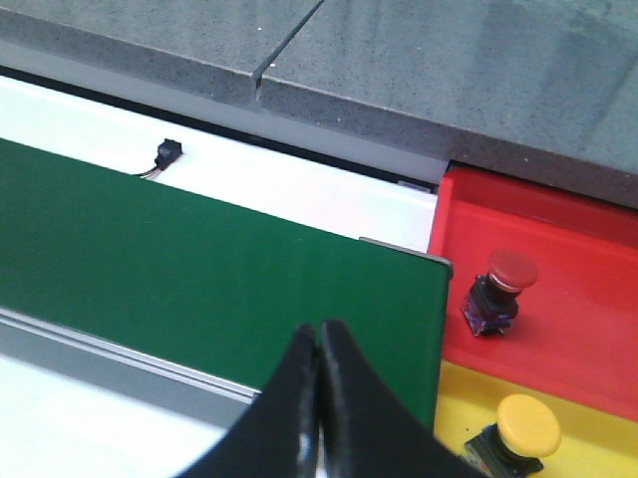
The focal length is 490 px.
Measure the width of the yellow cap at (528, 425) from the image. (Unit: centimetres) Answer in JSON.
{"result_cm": 3.7}
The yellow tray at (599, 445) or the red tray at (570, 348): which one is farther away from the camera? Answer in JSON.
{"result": "red tray"}
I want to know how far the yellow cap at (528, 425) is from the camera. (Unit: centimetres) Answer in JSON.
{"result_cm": 29.7}
